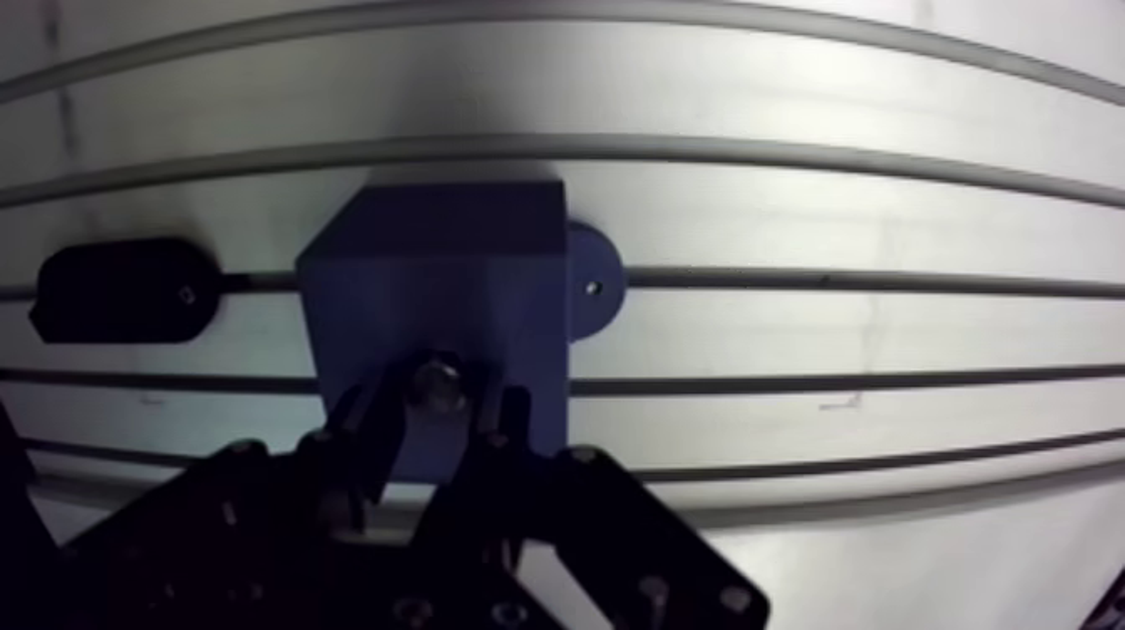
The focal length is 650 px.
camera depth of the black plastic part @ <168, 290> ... 23.1 centimeters.
